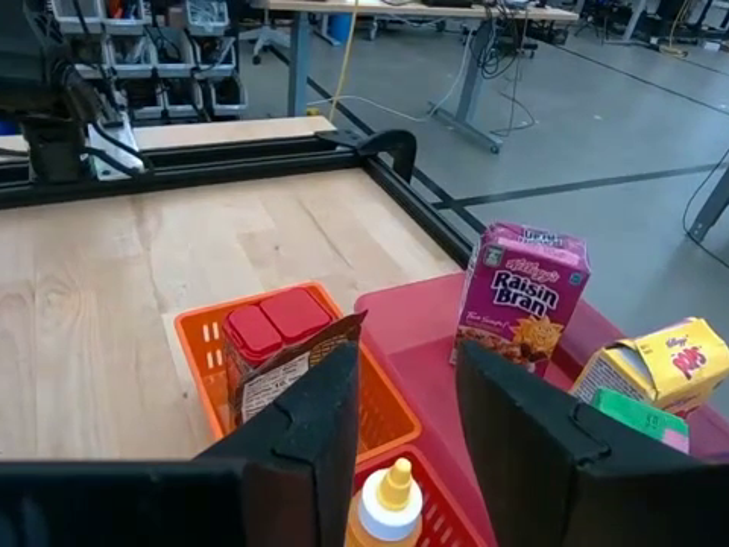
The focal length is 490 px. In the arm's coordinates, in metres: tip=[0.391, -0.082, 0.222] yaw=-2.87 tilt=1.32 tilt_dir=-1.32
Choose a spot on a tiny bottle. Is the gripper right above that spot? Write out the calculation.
Tiny bottle: at (388, 502)
Spot straight below the gripper: below the picture
Gap right in the picture ≈ 0.012 m
Gap up in the picture ≈ 0.037 m
Picture right, in the arm's axes = (cos(yaw), sin(yaw)) = (cos(-2.87), sin(-2.87)) = (-0.963, -0.268)
Picture up, in the arm's axes = (-sin(yaw), cos(yaw)) = (0.268, -0.963)
Move = gap right · picture right + gap up · picture up = 0.012 · (-0.963, -0.268) + 0.037 · (0.268, -0.963) = (-0.002, -0.039) m
Target = tip + move = (0.391, -0.082) + (-0.002, -0.039) = (0.389, -0.121) m
Distance to move = √((-0.002)² + (-0.039)²) = 0.039 m
Lined up (within 0.02 m)? 0.039 ≥ 0.02, so no
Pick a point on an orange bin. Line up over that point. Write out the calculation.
Orange bin: at (388, 418)
Spot straight below the gripper: below the picture
Gap right in the picture ≈ 0.023 m
Gap up in the picture ≈ 0.125 m
Picture right, in the arm's axes = (cos(yaw), sin(yaw)) = (cos(-2.87), sin(-2.87)) = (-0.963, -0.268)
Picture up, in the arm's axes = (-sin(yaw), cos(yaw)) = (0.268, -0.963)
Move = gap right · picture right + gap up · picture up = 0.023 · (-0.963, -0.268) + 0.125 · (0.268, -0.963) = (0.011, -0.127) m
Target = tip + move = (0.391, -0.082) + (0.011, -0.127) = (0.402, -0.209) m
Distance to move = √(0.011² + (-0.127)²) = 0.127 m
Lined up to begin with (within 0.02 m)? 0.127 ≥ 0.02, so no
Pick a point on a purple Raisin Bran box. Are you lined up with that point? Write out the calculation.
Purple Raisin Bran box: at (529, 271)
Spot straight below the gripper: below the picture
Gap right in the picture ≈ 0.116 m
Gap up in the picture ≈ 0.199 m
Picture right, in the arm's axes = (cos(yaw), sin(yaw)) = (cos(-2.87), sin(-2.87)) = (-0.963, -0.268)
Picture up, in the arm's axes = (-sin(yaw), cos(yaw)) = (0.268, -0.963)
Move = gap right · picture right + gap up · picture up = 0.116 · (-0.963, -0.268) + 0.199 · (0.268, -0.963) = (-0.058, -0.223) m
Target = tip + move = (0.391, -0.082) + (-0.058, -0.223) = (0.333, -0.305) m
Distance to move = √((-0.058)² + (-0.223)²) = 0.230 m
Lined up (within 0.02 m)? 0.230 ≥ 0.02, so no
